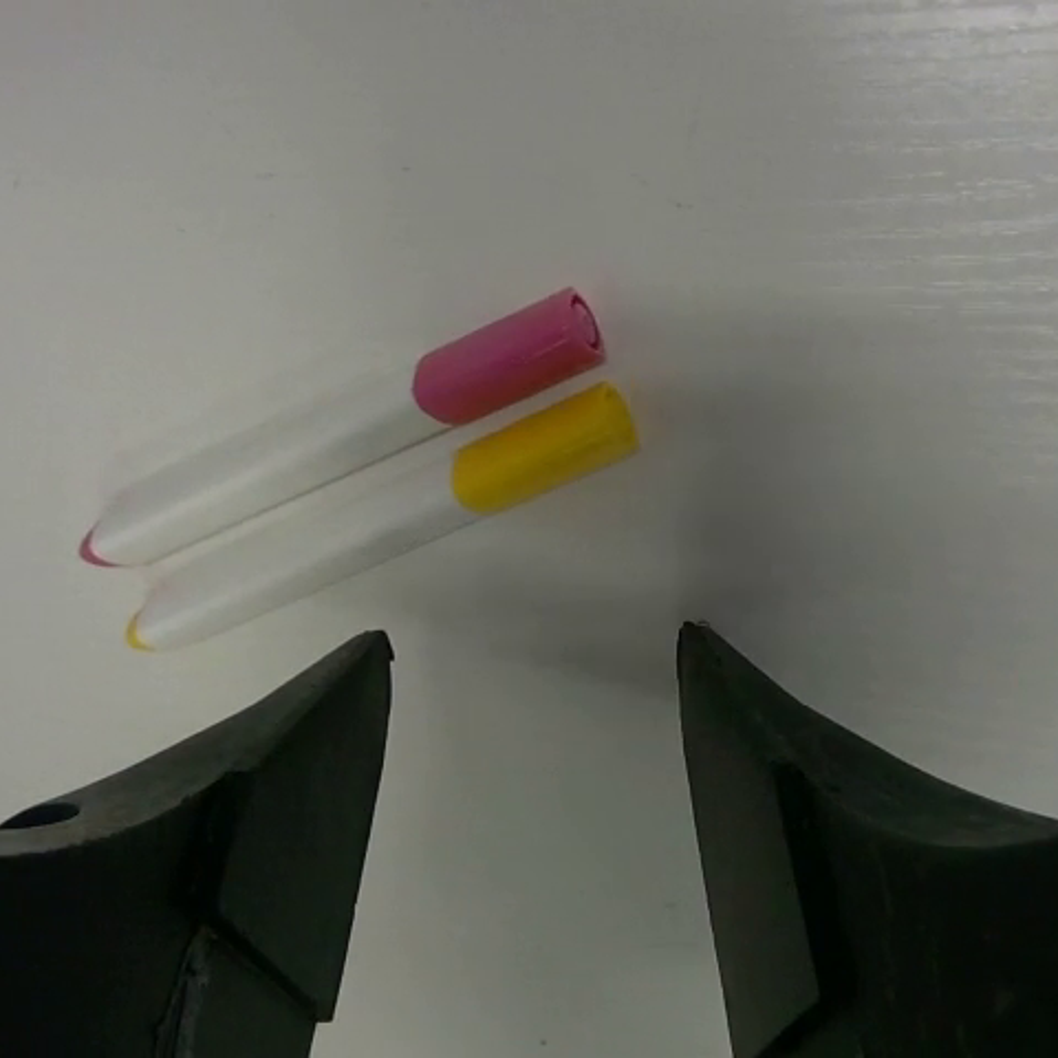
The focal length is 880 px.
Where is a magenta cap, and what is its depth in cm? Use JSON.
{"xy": [543, 342], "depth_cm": 13.2}
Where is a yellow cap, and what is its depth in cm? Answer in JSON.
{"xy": [583, 435], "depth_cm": 13.6}
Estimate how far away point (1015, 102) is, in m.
0.110
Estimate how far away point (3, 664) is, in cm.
21.5
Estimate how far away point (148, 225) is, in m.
0.159
